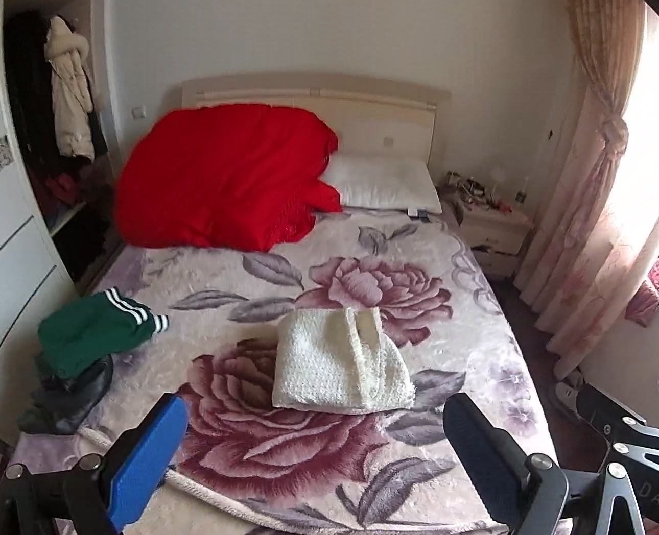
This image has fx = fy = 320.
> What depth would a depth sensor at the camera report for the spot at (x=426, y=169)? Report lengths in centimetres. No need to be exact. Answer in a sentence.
The camera depth at the spot at (x=426, y=169) is 135 cm.
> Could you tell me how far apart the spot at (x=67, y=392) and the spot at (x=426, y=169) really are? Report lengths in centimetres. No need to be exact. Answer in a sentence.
A straight line from the spot at (x=67, y=392) to the spot at (x=426, y=169) would be 152 cm long.
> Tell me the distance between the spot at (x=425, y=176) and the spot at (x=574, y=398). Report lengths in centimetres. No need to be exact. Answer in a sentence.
distance from the spot at (x=425, y=176) to the spot at (x=574, y=398) is roughly 120 cm
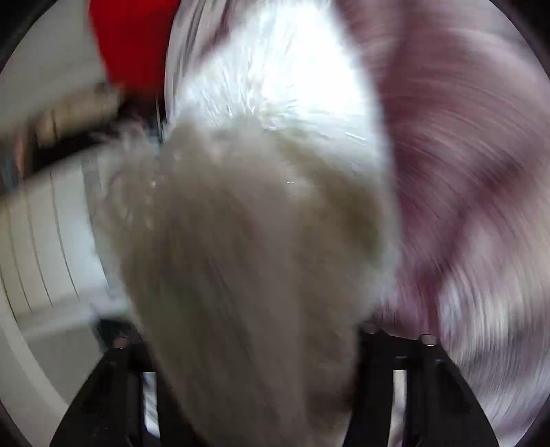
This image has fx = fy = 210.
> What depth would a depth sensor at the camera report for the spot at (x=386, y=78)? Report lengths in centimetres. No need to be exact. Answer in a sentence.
The camera depth at the spot at (x=386, y=78) is 6 cm.
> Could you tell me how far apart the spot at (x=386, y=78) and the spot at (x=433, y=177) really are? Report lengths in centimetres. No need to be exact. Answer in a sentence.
A straight line from the spot at (x=386, y=78) to the spot at (x=433, y=177) would be 4 cm long.
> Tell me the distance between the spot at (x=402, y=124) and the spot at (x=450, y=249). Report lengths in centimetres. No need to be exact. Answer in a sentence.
distance from the spot at (x=402, y=124) to the spot at (x=450, y=249) is roughly 5 cm
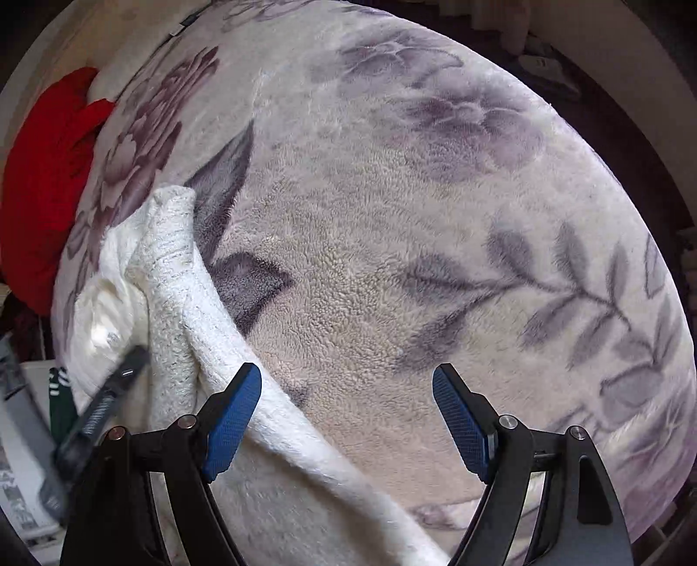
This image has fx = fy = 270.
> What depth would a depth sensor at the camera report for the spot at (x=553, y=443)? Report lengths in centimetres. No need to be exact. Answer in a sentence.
The camera depth at the spot at (x=553, y=443) is 6 cm.
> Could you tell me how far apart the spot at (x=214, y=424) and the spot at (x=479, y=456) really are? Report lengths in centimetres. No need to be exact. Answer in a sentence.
A straight line from the spot at (x=214, y=424) to the spot at (x=479, y=456) would be 8 cm long.
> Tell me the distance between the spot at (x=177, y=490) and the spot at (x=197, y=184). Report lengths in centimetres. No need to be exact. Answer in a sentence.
distance from the spot at (x=177, y=490) to the spot at (x=197, y=184) is roughly 30 cm
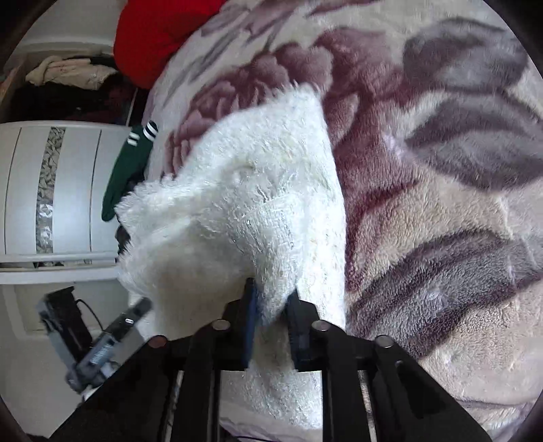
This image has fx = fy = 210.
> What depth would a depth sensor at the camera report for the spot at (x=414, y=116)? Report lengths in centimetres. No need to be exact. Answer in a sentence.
The camera depth at the spot at (x=414, y=116) is 12 cm.
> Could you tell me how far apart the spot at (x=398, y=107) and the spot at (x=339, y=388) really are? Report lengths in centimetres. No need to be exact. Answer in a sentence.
A straight line from the spot at (x=398, y=107) to the spot at (x=339, y=388) would be 18 cm long.
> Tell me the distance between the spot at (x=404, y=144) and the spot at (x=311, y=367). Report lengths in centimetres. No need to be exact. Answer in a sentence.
distance from the spot at (x=404, y=144) to the spot at (x=311, y=367) is roughly 16 cm
